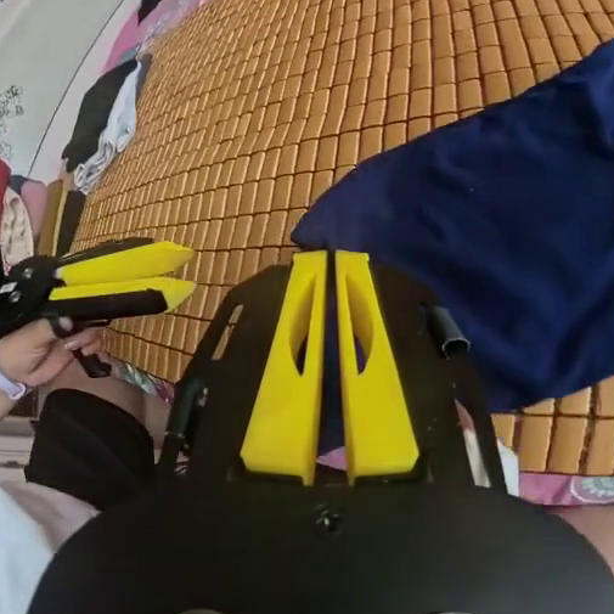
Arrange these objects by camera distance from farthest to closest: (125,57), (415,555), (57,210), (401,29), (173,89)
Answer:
1. (125,57)
2. (57,210)
3. (173,89)
4. (401,29)
5. (415,555)

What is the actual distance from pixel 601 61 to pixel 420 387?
0.790ft

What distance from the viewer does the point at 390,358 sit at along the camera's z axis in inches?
3.11

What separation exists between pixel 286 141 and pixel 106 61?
3.767 ft

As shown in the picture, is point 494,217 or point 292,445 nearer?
point 292,445

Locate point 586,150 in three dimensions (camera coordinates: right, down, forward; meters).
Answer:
(0.165, -0.087, 0.144)

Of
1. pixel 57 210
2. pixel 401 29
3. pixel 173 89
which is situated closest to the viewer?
pixel 401 29

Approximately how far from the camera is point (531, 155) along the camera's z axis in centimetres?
16.3

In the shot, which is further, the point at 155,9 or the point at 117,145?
the point at 155,9

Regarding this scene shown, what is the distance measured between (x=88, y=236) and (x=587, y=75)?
0.765 m

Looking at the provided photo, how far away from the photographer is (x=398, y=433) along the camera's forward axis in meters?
0.066

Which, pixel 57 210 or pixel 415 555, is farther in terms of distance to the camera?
pixel 57 210

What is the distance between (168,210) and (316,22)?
31.7cm

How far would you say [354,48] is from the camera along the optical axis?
0.298 meters

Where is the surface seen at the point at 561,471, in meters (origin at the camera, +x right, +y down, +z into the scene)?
(0.144, 0.102, 0.155)

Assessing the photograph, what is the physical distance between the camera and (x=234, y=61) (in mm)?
417

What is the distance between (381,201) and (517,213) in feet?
0.297

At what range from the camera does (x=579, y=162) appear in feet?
0.482

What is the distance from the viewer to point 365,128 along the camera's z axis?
26.9cm

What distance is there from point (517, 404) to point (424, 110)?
229mm

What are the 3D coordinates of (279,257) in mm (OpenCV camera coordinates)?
(-25, -43, 296)

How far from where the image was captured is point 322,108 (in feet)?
0.985

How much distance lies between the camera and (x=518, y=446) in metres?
0.172
